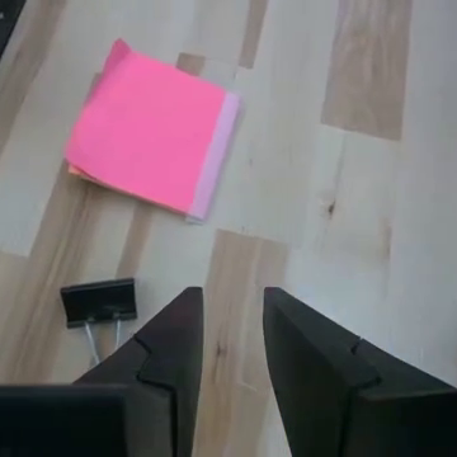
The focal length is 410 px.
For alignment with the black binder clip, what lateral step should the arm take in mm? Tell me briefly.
It's 54mm left.
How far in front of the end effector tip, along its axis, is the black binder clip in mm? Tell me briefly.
Approx. 70mm.
